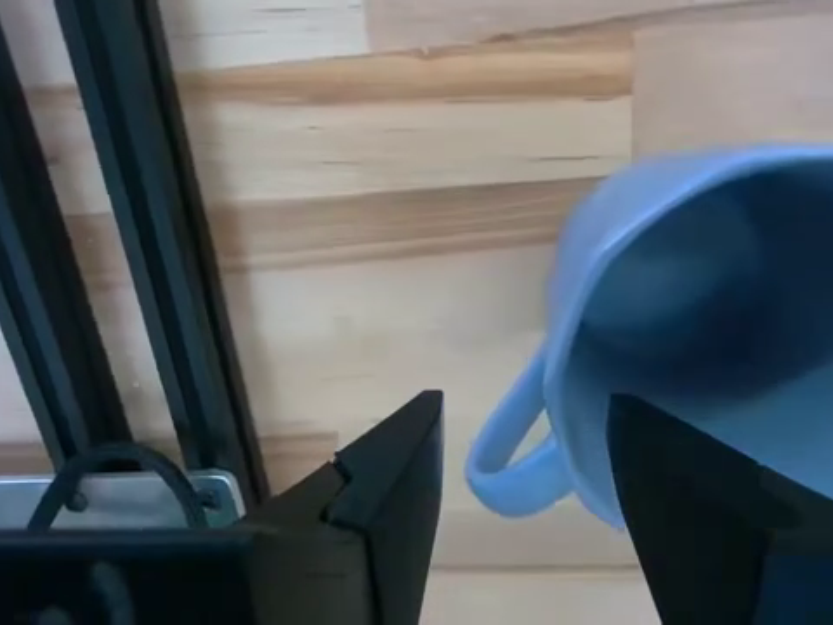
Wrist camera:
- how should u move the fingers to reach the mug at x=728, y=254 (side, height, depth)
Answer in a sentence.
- The displacement from the fingertips to the mug at x=728, y=254 in the end-effector frame is 2.8 inches to the right, 0.5 inches up and 3.3 inches forward.
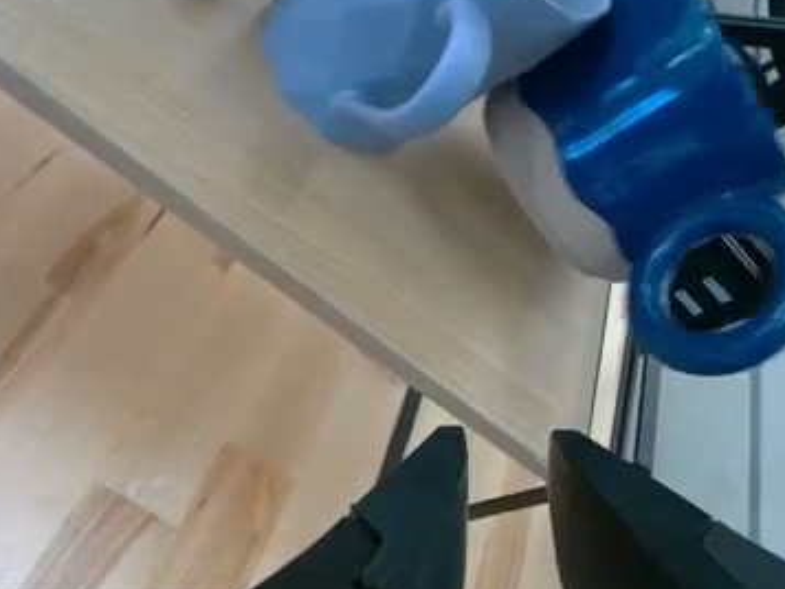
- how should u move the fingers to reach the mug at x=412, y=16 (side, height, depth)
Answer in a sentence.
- The displacement from the fingertips to the mug at x=412, y=16 in the end-effector frame is 0.8 inches to the left, 2.9 inches up and 5.7 inches forward.
